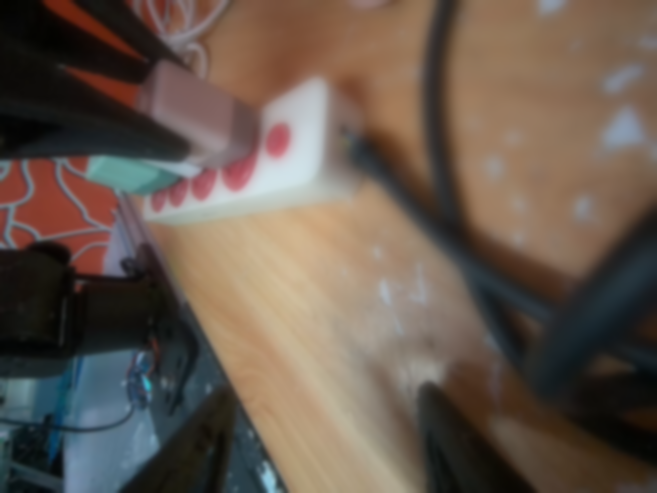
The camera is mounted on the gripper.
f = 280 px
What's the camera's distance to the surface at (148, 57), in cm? The camera is separated from the surface at (148, 57) by 11.0 centimetres.
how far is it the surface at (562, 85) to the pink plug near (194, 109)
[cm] As the crow flies, the surface at (562, 85) to the pink plug near (194, 109) is 13.3 centimetres.
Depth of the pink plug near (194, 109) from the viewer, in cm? The camera's distance to the pink plug near (194, 109) comes out to 11.4 centimetres.
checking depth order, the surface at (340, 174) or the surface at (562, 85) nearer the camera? Weighing the surface at (340, 174) against the surface at (562, 85) for camera distance, the nearer is the surface at (562, 85).
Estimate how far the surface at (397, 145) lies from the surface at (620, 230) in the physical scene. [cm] Taking depth into account, the surface at (620, 230) and the surface at (397, 145) are 7.8 centimetres apart.
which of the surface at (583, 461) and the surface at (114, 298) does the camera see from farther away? Ranking the surface at (583, 461) and the surface at (114, 298) by depth, the farther comes out as the surface at (114, 298).
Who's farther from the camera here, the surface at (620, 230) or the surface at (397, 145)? Comparing how far the surface at (620, 230) and the surface at (397, 145) are from the camera, the farther is the surface at (397, 145).
